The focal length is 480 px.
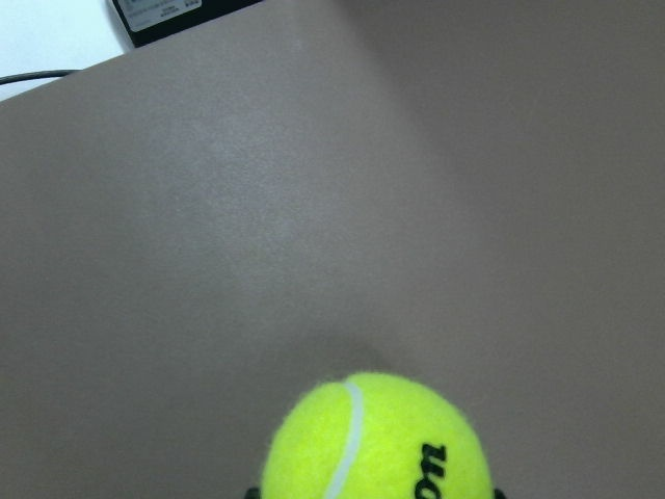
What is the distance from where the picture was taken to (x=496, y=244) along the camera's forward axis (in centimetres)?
22.0

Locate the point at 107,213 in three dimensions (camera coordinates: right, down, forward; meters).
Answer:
(-0.104, -0.016, 0.221)

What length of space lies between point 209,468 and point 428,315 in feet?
0.356

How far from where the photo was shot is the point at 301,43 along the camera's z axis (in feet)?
0.835

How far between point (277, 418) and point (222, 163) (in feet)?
0.392

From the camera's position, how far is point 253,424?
193mm

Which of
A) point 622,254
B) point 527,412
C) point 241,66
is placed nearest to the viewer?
point 527,412

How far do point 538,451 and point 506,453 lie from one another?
1.3 cm

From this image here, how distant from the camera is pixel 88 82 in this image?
24.5cm

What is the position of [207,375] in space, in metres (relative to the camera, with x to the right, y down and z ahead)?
(-0.052, 0.053, 0.199)

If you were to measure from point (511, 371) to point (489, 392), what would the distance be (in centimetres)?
1.3

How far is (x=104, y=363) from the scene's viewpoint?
0.199 meters

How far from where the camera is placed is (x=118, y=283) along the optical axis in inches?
8.29

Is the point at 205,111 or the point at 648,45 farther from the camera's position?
the point at 648,45

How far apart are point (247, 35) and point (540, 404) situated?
8.99 inches

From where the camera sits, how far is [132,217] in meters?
0.221

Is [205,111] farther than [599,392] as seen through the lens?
Yes

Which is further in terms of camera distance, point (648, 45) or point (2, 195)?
point (648, 45)

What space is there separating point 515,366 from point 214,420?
0.415 feet

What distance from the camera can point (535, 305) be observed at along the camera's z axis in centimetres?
21.1

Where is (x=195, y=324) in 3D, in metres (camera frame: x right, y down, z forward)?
(-0.059, 0.033, 0.206)

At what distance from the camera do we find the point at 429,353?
0.202 metres

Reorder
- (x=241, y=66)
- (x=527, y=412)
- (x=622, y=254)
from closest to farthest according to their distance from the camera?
(x=527, y=412)
(x=622, y=254)
(x=241, y=66)
